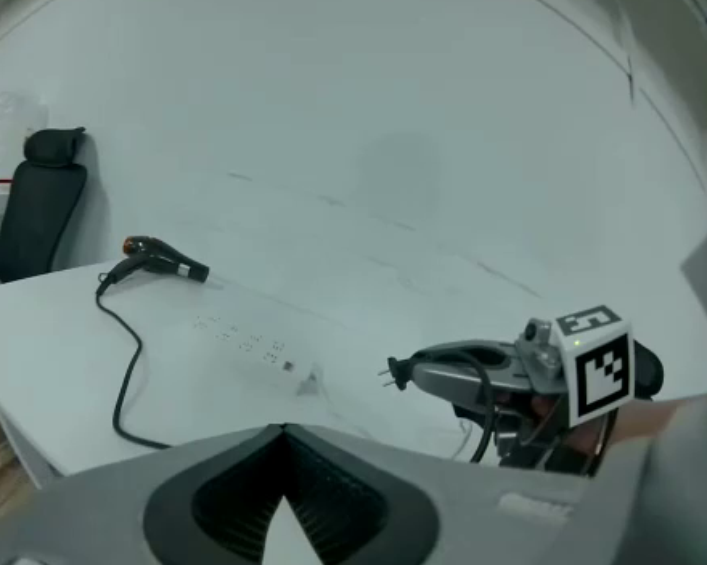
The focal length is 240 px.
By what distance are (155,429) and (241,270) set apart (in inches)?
21.29

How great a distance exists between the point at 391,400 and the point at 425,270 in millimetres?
381

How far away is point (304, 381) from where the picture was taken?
1.100ft

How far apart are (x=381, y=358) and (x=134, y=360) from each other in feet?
1.70

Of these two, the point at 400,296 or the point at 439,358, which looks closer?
the point at 439,358

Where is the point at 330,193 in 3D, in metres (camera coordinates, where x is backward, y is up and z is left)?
(-0.633, 0.237, 0.055)

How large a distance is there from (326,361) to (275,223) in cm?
40.1

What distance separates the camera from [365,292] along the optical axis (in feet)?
2.26

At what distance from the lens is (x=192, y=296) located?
0.47 metres

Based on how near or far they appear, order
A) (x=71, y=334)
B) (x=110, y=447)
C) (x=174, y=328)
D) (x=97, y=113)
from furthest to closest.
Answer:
(x=97, y=113) > (x=174, y=328) > (x=71, y=334) > (x=110, y=447)

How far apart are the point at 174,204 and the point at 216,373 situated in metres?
0.60

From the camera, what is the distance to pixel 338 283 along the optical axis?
679 millimetres

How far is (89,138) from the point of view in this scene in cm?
51.2

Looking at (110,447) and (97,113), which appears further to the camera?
(97,113)

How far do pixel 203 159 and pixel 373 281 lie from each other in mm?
610

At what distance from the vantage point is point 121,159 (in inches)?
21.66

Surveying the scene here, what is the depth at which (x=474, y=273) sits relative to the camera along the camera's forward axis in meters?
0.70

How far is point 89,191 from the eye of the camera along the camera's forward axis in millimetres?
552

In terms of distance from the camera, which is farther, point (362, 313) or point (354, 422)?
point (362, 313)

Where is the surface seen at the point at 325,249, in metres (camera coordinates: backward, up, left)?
(-0.659, 0.090, 0.074)

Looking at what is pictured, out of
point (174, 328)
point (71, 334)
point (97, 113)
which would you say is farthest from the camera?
point (97, 113)

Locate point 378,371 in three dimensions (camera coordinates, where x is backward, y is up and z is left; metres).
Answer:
(-0.513, -0.191, -0.059)

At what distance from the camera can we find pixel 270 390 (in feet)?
1.02
